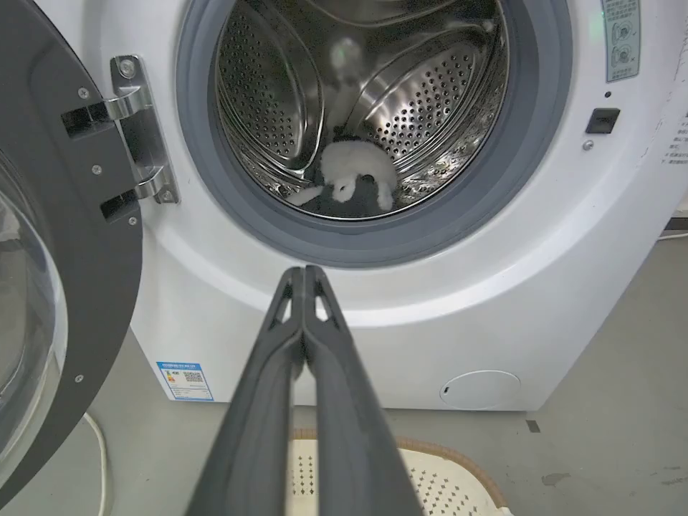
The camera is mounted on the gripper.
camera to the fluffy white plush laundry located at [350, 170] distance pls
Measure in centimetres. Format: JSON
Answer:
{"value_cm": 59.1}
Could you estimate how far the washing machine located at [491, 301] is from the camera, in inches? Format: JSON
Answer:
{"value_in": 16.8}
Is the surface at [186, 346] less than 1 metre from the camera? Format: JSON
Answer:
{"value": true}
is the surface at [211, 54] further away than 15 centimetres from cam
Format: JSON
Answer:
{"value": true}
